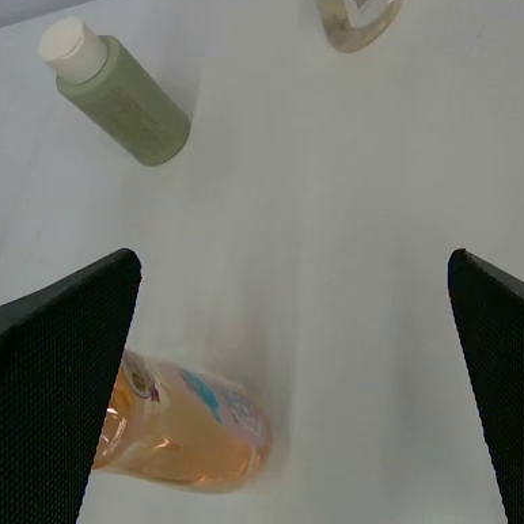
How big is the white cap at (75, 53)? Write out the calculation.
True span ≈ 5.3 cm
Endpoints: (49, 27), (95, 73)
Apparent span = √((95 - 49)² + (73 - 27)²) = 65 px
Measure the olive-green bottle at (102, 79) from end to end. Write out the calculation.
True span ≈ 16.1 cm
Endpoints: (50, 27), (175, 152)
Apparent span = √((175 - 50)² + (152 - 27)²) = 177 px
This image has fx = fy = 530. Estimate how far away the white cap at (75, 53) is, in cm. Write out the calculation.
Depth = focal length × true span / apparent span = 530 × 5.3 / 65 = 43.2 cm
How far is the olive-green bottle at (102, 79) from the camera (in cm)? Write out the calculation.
Depth = focal length × true span / apparent span = 530 × 16.1 / 177 = 48.2 cm
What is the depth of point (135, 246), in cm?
50.6
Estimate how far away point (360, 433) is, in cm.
35.5
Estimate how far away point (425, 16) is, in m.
0.512
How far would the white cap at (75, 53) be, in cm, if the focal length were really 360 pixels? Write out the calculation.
Depth = focal length × true span / apparent span = 360 × 5.3 / 65 = 29.4 cm
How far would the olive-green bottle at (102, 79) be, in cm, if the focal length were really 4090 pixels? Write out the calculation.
Depth = focal length × true span / apparent span = 4090 × 16.1 / 177 = 372.0 cm
